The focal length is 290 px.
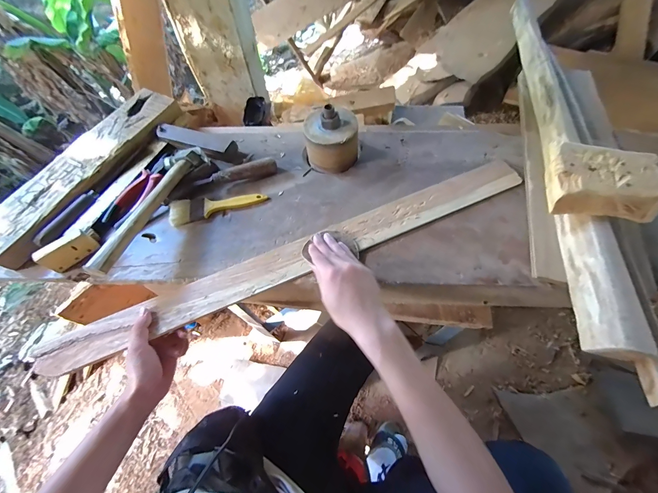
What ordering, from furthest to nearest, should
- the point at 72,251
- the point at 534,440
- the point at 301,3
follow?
1. the point at 301,3
2. the point at 534,440
3. the point at 72,251

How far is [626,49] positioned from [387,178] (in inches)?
83.62

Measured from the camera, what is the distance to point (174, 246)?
0.526 meters

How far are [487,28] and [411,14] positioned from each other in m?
0.628

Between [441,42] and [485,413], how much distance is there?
1726 mm

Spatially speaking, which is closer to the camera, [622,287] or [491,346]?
[622,287]

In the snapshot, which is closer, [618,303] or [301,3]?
[618,303]

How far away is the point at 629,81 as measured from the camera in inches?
66.34

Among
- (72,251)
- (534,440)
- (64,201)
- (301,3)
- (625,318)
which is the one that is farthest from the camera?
(301,3)

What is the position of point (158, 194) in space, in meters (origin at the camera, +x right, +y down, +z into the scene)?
(-0.297, -0.091, 0.506)

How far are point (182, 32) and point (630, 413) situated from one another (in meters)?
1.795

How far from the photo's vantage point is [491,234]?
0.479 m

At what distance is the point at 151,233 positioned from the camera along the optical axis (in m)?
0.541

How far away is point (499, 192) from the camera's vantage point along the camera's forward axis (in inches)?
20.13

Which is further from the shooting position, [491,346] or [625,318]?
[491,346]

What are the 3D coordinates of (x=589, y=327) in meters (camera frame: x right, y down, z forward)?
(0.330, 0.102, 0.368)

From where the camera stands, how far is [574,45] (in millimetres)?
1657

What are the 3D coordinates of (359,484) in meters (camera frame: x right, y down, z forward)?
(0.060, 0.463, 0.564)

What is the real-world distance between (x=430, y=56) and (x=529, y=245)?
1473 mm

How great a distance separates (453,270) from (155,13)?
41.13 inches

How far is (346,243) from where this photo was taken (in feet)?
1.575

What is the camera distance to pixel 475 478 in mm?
313

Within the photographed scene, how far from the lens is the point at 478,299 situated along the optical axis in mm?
500
